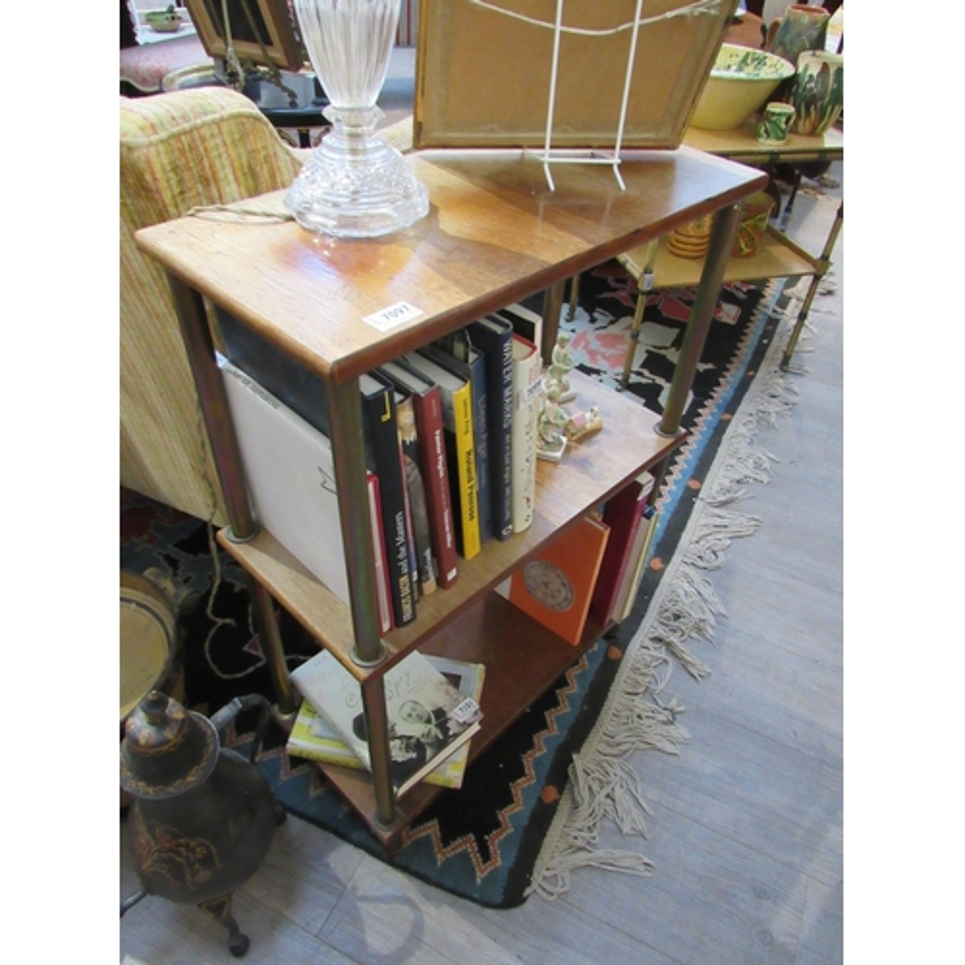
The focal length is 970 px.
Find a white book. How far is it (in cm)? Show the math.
Location: (298, 485)
Endpoints: (219, 356), (385, 632)
Span in pixels = √((385 - 219)² + (632 - 356)²) = 322 px
Real span ≈ 34.6 cm
Depth = focal length · real span / span in pixels = 970 · 34.6 / 322 = 104.2 cm
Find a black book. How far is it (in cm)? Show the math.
Location: (315, 413)
Endpoints: (219, 309), (412, 618)
Span in pixels = √((412 - 219)² + (618 - 309)²) = 364 px
Real span ≈ 37.0 cm
Depth = focal length · real span / span in pixels = 970 · 37.0 / 364 = 98.6 cm
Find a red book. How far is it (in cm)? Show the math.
Location: (431, 464)
Endpoints: (402, 359), (452, 583)
Span in pixels = √((452 - 402)² + (583 - 359)²) = 230 px
Real span ≈ 24.3 cm
Depth = focal length · real span / span in pixels = 970 · 24.3 / 230 = 102.5 cm
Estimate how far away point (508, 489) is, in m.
1.143
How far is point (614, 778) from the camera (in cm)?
143.1
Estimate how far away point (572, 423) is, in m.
1.351
